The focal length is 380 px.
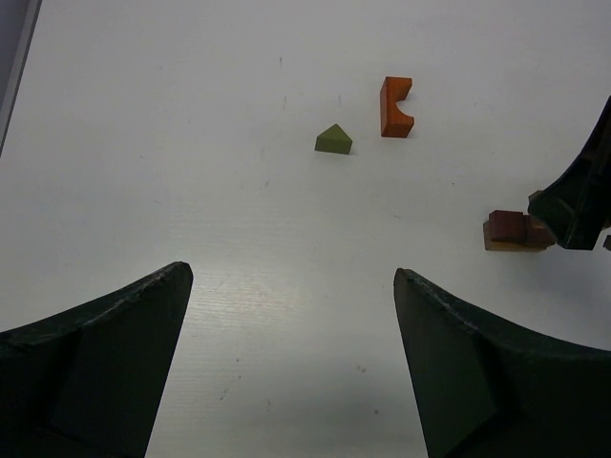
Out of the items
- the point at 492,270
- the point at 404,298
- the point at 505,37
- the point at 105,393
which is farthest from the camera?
the point at 505,37

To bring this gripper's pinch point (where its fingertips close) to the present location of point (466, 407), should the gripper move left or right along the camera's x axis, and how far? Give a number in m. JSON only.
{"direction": "right", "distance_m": 0.042}

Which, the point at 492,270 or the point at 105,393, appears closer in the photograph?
the point at 105,393

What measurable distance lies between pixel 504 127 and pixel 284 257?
0.983 ft

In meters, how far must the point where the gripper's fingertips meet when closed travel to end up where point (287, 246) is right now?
0.240

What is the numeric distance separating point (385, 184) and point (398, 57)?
0.170 meters

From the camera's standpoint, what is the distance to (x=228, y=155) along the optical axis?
16.26 inches

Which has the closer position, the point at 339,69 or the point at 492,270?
the point at 492,270

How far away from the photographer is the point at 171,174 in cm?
40.4

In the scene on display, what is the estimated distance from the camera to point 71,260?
0.376m

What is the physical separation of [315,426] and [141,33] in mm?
481

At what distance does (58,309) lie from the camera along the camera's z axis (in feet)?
1.190

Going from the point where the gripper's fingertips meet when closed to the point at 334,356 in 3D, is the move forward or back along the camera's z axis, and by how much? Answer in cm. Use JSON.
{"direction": "forward", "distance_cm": 21.3}

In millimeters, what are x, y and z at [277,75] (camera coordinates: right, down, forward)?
(-33, -186, 442)

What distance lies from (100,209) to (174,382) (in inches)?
7.59

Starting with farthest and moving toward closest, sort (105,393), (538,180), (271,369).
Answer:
(538,180)
(271,369)
(105,393)

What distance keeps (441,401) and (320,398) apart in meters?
0.279

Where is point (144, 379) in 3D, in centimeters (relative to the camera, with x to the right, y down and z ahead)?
(-4.8, 4.4, 11.0)

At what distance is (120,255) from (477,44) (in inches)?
19.26

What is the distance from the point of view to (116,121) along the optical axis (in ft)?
1.372

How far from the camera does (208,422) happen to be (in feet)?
1.125

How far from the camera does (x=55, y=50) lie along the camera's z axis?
439 millimetres

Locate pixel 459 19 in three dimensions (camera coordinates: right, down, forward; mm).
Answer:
(198, -274, 477)

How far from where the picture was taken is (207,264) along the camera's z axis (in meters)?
0.380

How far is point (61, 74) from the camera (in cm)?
43.1

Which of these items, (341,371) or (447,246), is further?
(447,246)

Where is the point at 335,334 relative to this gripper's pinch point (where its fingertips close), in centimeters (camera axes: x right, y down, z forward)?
(3.5, 8.3, 21.8)
